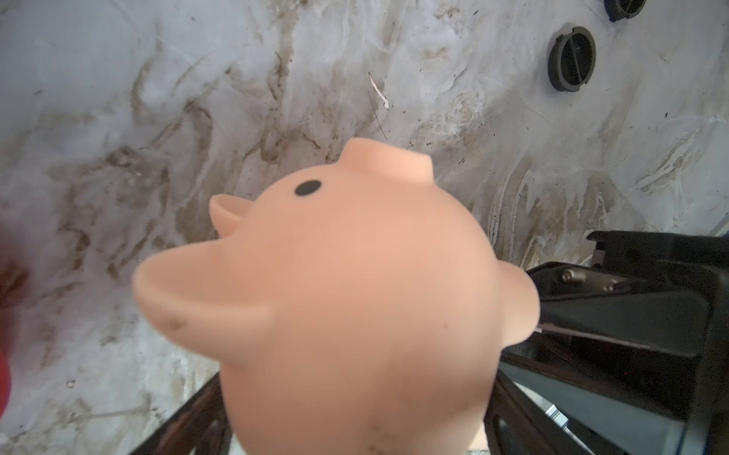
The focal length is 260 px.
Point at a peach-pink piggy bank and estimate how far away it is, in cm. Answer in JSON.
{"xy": [355, 307], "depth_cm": 5.7}
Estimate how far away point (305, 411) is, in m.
0.058
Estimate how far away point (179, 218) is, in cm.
12.2
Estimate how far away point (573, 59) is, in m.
0.170
